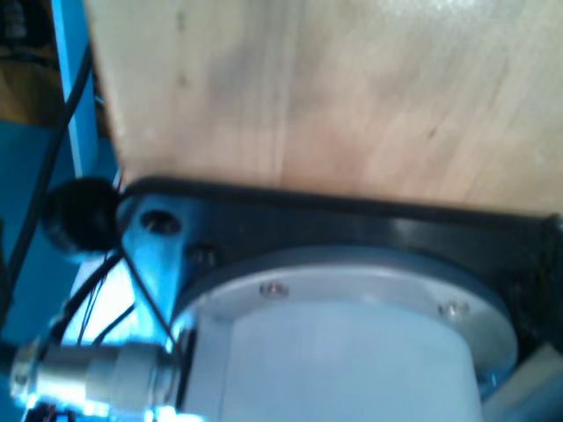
What's the distance from my viewpoint to the surface at column 546, row 65?
A. 10.8 centimeters
B. 3.0 centimeters
C. 5.7 centimeters
A
The surface at column 492, row 338 is how far from the surface at column 485, row 321? Answer in cm.
1.1 centimeters
Would you say the surface at column 485, row 321 sits under 30 centimeters away from the camera?
A. No
B. Yes
B
Let me know the depth of the surface at column 449, row 139.
A. 65.8 centimeters
B. 37.7 centimeters
C. 21.6 centimeters
D. 12.4 centimeters
D
the camera and the surface at column 492, row 338 more than 9 centimeters apart?
A. Yes
B. No
A
How much distance separates the camera from the surface at column 347, row 403?
A. 6.2 centimeters
B. 13.6 centimeters
C. 4.2 centimeters
D. 9.2 centimeters
B
